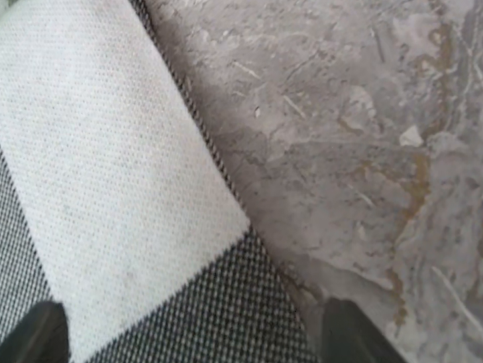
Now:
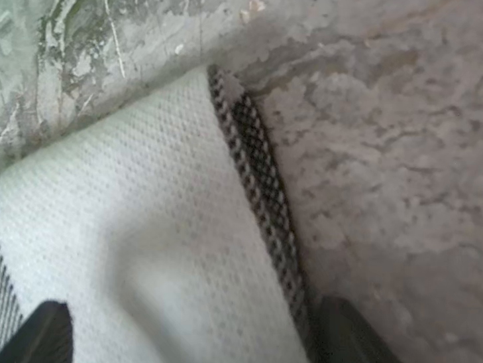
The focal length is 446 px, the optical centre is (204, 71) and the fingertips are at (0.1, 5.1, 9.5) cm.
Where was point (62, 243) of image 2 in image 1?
[17, 57]
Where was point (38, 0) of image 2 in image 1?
out of view
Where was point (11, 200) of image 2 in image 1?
out of view
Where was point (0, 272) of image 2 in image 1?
out of view
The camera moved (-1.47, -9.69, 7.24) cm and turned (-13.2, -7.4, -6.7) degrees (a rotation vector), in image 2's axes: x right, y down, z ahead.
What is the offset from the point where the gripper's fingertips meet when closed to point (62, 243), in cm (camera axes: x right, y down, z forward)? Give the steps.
Match in image 1: (17, 57)
Lens distortion: small
Without the rotation = (17, 57) rotated by (13.2, 7.4, 6.7) degrees = (85, -64)
Parallax in y = -64 − 243 = -307 px
Pixels from centre = -64 − 71 = -135 px
Depth = (focal length × move down − pixels from centre × move ahead) / parallax = (446 × (-9.69) − (-135) × 7.24) / (-307) = (-4321.74 − (-977.4)) / (-307) = -3344.34 / (-307) = 10.9 cm
Right of the camera ≈ -3.5 cm
Down from the camera ≈ 3.9 cm
Offset = (right, down, depth) − fingertips = (-3.5, 3.9, 10.9) − (0.1, 5.1, 9.5) = (-3.6, -1.2, 1.4) cm
Would the fingertips close on that exact spot? no
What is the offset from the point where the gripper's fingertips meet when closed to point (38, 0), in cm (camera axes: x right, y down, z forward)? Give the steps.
Match in image 1: out of view, so can't triangulate
Depth by eye ≈ 15.5 cm
Right of the camera ≈ -5.8 cm
Down from the camera ≈ -2.3 cm
Offset = (right, down, depth) − fingertips = (-5.8, -2.3, 15.5) − (0.1, 5.1, 9.5) = (-5.9, -7.4, 6.0) cm
Would the fingertips close on that exact spot? no
